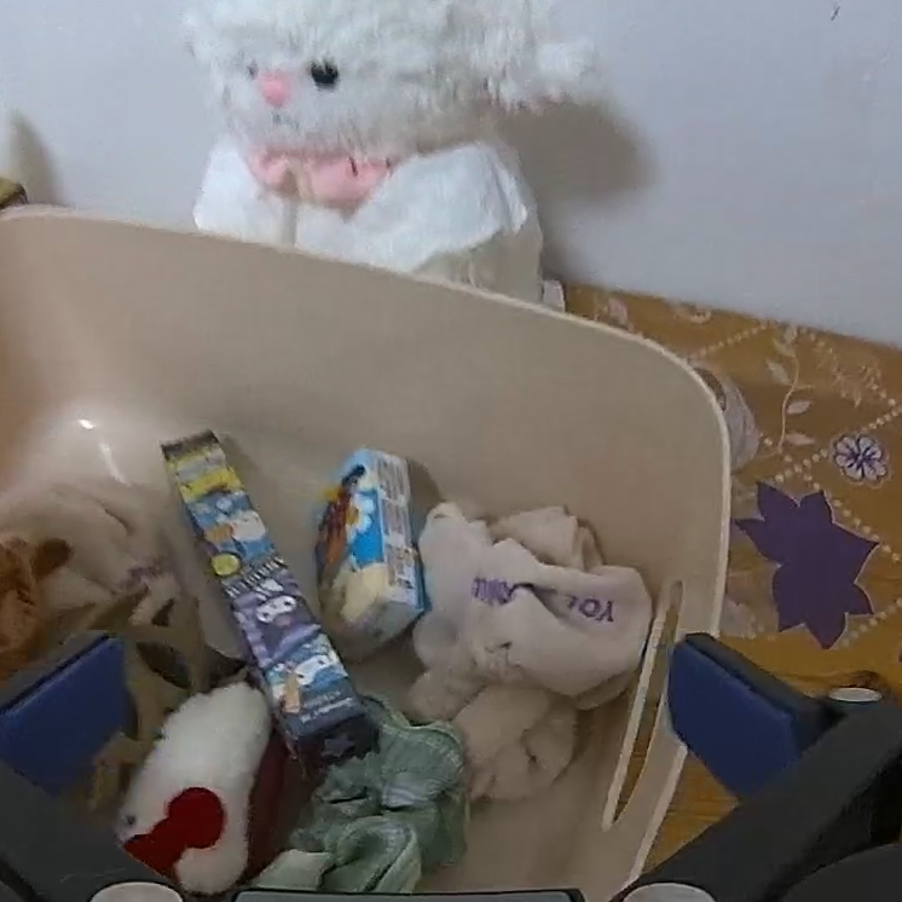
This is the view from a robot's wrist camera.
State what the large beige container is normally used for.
It is normally used for holding and storing household items.
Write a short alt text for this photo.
A gripper reaches over a beige plastic bin holding cloths, printed boxes and soft toys, with a fluffy white stuffed toy behind it.
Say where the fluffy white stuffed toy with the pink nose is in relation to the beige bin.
Behind the bin, against the wall.
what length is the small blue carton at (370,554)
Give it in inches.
2.8
